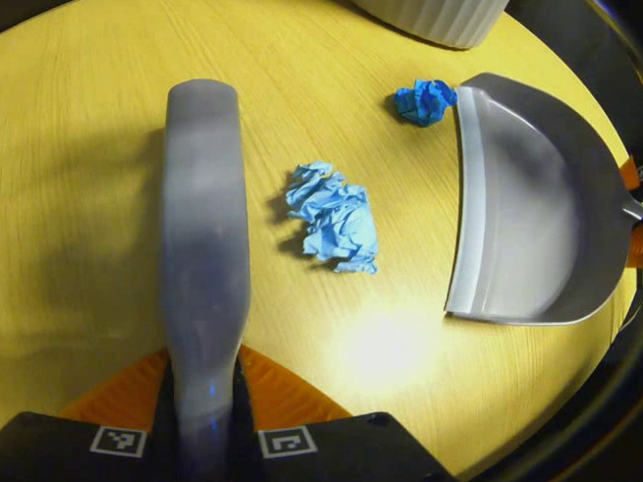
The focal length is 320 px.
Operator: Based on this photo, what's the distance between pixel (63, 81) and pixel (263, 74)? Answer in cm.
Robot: Approximately 17.2 cm
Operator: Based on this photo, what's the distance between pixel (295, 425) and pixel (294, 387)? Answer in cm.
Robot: Approximately 2.5 cm
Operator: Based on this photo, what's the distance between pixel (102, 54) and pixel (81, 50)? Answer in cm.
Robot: Approximately 2.8 cm
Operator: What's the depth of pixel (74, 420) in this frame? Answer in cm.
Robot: Approximately 5.9 cm
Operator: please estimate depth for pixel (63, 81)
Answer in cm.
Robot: Approximately 15.9 cm
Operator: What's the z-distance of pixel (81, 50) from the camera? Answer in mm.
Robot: Approximately 169 mm
